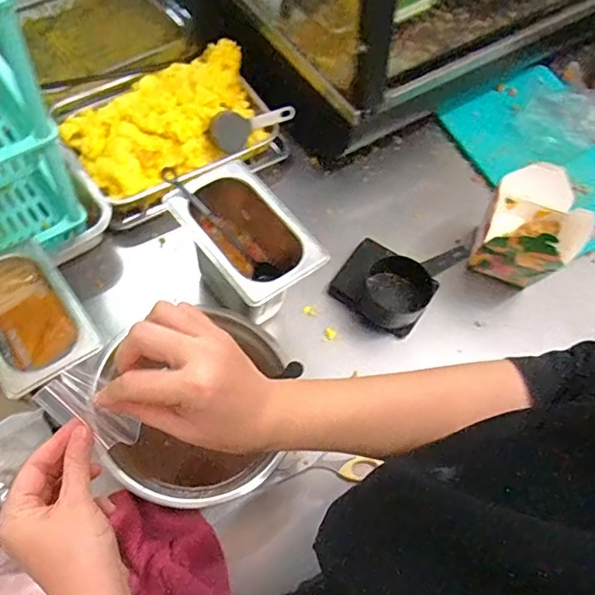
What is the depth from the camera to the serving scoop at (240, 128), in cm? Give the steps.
Opposite edges: (218, 149), (289, 106)
Physical size across the view ≈ 12.6 cm
Apparent size = √((289 − 218)² + (149 − 106)²) = 83 px
Focal length ≈ 500 px
Distance from the camera = focal length × physical size ÷ apparent size = 500 × 12.6 ÷ 83 = 75.9 cm
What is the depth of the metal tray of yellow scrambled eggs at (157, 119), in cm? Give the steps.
Opposite edges: (62, 140), (242, 53)
Physical size across the view ≈ 30.1 cm
Apparent size = √((242 − 62)² + (140 − 53)²) = 200 px
Distance from the camera = focal length × physical size ÷ apparent size = 500 × 30.1 ÷ 200 = 75.2 cm
